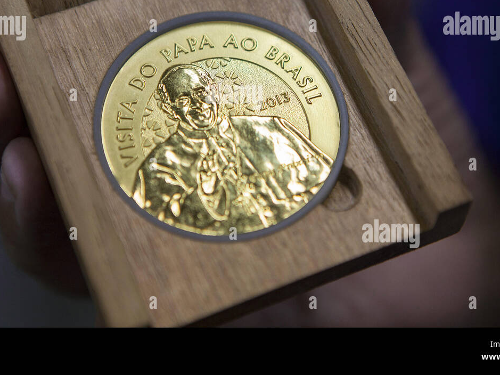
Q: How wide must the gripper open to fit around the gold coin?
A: 6.1cm
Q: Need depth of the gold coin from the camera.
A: 24.2cm
